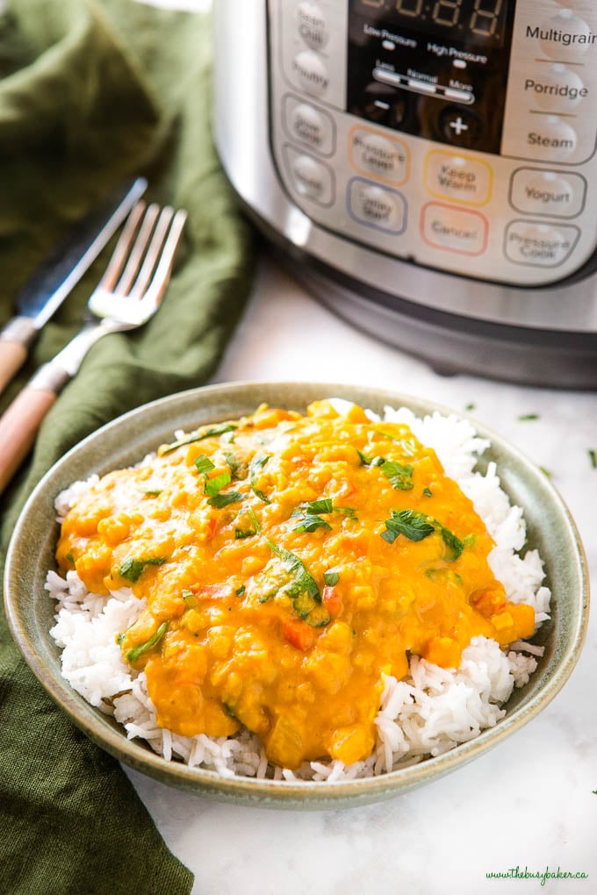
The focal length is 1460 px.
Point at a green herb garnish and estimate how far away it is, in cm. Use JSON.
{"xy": [198, 436], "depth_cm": 61.5}
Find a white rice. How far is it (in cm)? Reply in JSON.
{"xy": [404, 702], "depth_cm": 53.5}
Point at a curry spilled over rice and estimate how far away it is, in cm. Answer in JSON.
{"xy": [290, 576], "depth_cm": 54.3}
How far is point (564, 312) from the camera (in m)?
0.655
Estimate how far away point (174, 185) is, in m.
0.821
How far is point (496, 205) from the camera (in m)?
0.631
